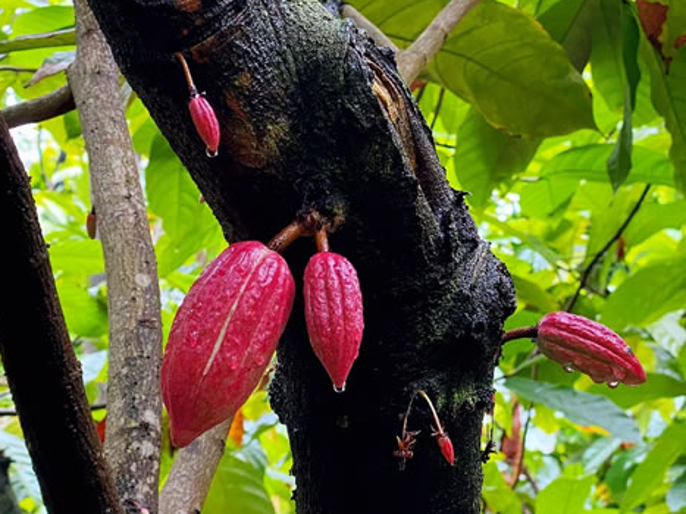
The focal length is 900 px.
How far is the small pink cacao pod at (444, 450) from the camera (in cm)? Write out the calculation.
Opposite edges: (439, 431), (453, 465)
Physical size ≈ 2.3 cm
Size in pixels = √((453 − 439)² + (465 − 431)²) = 37 px
Depth = focal length × physical size / size in pixels = 900 × 2.3 / 37 = 55.9 cm
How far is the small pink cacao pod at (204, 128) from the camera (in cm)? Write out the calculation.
Opposite edges: (193, 94), (217, 155)
Physical size ≈ 3.6 cm
Size in pixels = √((217 − 193)² + (155 − 94)²) = 66 px
Depth = focal length × physical size / size in pixels = 900 × 3.6 / 66 = 49.1 cm
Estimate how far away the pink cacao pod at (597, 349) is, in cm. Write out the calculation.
Opposite edges: (538, 323), (646, 378)
Physical size ≈ 8.5 cm
Size in pixels = √((646 − 538)² + (378 − 323)²) = 121 px
Depth = focal length × physical size / size in pixels = 900 × 8.5 / 121 = 63.2 cm
